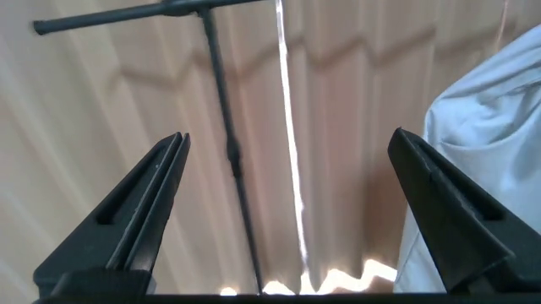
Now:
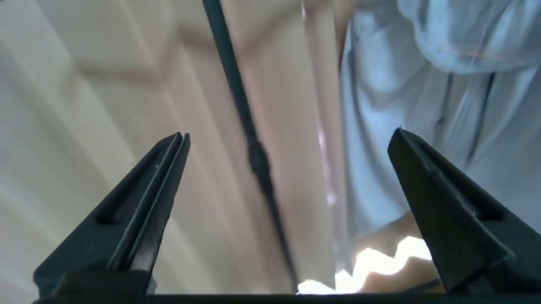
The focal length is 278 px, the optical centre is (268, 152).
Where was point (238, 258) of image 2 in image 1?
[218, 251]
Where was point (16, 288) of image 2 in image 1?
[33, 238]
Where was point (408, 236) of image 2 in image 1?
[372, 256]
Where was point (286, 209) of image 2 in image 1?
[264, 210]
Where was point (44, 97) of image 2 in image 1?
[92, 88]
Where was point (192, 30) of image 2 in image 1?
[203, 56]
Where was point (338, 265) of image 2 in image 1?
[306, 273]
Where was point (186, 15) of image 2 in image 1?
[201, 45]
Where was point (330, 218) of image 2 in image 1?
[300, 223]
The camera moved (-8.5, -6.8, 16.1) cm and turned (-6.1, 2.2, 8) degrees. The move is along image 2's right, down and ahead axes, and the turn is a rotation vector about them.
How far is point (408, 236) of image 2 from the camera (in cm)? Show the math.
Match in image 1: (372, 256)
Lens distortion: small
Corrected for the turn = (372, 256) rotated by (6.1, -2.2, -8) degrees = (368, 208)
Parallax in x = 368 − 408 = -40 px
Pixels from centre = 368 − 268 = 100 px
Depth = (focal length × move right − pixels from centre × move ahead) / parallax = (278 × (-8.5) − 100 × 16.1) / (-40) = (-2363 − 1610) / (-40) = -3973 / (-40) = 99.3 cm
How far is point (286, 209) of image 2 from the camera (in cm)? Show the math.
Match in image 1: (264, 210)
Lens distortion: small
Corrected for the turn = (264, 210) rotated by (6.1, -2.2, -8) degrees = (259, 181)
Parallax in y = 181 − 209 = -28 px
Pixels from centre = 181 − 152 = 29 px
Depth = (focal length × move down − pixels from centre × move ahead) / parallax = (278 × (-6.8) − 29 × 16.1) / (-28) = (-1890.4 − 466.9) / (-28) = -2357.3 / (-28) = 84.2 cm
